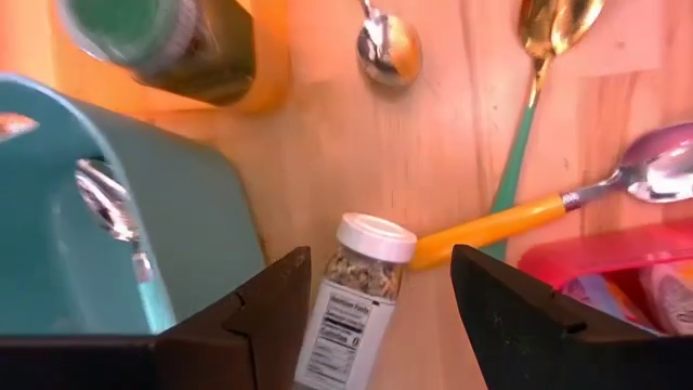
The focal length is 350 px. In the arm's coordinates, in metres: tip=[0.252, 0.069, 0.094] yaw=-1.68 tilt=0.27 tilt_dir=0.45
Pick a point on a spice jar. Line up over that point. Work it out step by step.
Spice jar: at (362, 277)
Going straight down, the gripper lands at: (392, 208)
Offset right in the image ≈ -0.015 m
Offset up in the image ≈ -0.031 m
Image right, in the arm's axes = (cos(yaw), sin(yaw)) = (cos(-1.68), sin(-1.68)) = (-0.109, -0.994)
Image up, in the arm's axes = (-sin(yaw), cos(yaw)) = (0.994, -0.109)
Move = offset right × image right + offset up × image up = -0.015 × (-0.109, -0.994) + (-0.031) × (0.994, -0.109) = (-0.029, 0.018) m
New position = tip + move = (0.252, 0.069) + (-0.029, 0.018) = (0.223, 0.087) m
Distance to move = √((-0.029)² + 0.018²) = 0.034 m
Lined up already (within 0.02 m)? 0.034 ≥ 0.02, so no
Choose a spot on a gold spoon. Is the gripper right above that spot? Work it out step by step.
Gold spoon: at (557, 21)
Going straight down, the gripper lands at: (392, 208)
Offset right in the image ≈ 0.085 m
Offset up in the image ≈ 0.103 m
Image right, in the arm's axes = (cos(yaw), sin(yaw)) = (cos(-1.68), sin(-1.68)) = (-0.109, -0.994)
Image up, in the arm's axes = (-sin(yaw), cos(yaw)) = (0.994, -0.109)
Move = offset right × image right + offset up × image up = 0.085 × (-0.109, -0.994) + 0.103 × (0.994, -0.109) = (0.093, -0.096) m
New position = tip + move = (0.252, 0.069) + (0.093, -0.096) = (0.345, -0.027) m
Distance to move = √(0.093² + (-0.096)²) = 0.134 m
Lined up (within 0.02 m)? 0.134 ≥ 0.02, so no
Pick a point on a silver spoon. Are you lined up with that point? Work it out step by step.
Silver spoon: at (388, 42)
Going straight down, the gripper lands at: (392, 208)
Offset right in the image ≈ -0.003 m
Offset up in the image ≈ 0.092 m
Image right, in the arm's axes = (cos(yaw), sin(yaw)) = (cos(-1.68), sin(-1.68)) = (-0.109, -0.994)
Image up, in the arm's axes = (-sin(yaw), cos(yaw)) = (0.994, -0.109)
Move = offset right × image right + offset up × image up = -0.003 × (-0.109, -0.994) + 0.092 × (0.994, -0.109) = (0.092, -0.007) m
New position = tip + move = (0.252, 0.069) + (0.092, -0.007) = (0.344, 0.062) m
Distance to move = √(0.092² + (-0.007)²) = 0.092 m
Lined up (within 0.02 m)? 0.092 ≥ 0.02, so no
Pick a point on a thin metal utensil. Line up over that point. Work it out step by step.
Thin metal utensil: at (653, 173)
Going straight down, the gripper lands at: (392, 208)
Offset right in the image ≈ 0.138 m
Offset up in the image ≈ 0.022 m
Image right, in the arm's axes = (cos(yaw), sin(yaw)) = (cos(-1.68), sin(-1.68)) = (-0.109, -0.994)
Image up, in the arm's axes = (-sin(yaw), cos(yaw)) = (0.994, -0.109)
Move = offset right × image right + offset up × image up = 0.138 × (-0.109, -0.994) + 0.022 × (0.994, -0.109) = (0.007, -0.140) m
New position = tip + move = (0.252, 0.069) + (0.007, -0.140) = (0.259, -0.071) m
Distance to move = √(0.007² + (-0.140)²) = 0.140 m
Lined up already (within 0.02 m)? 0.140 ≥ 0.02, so no
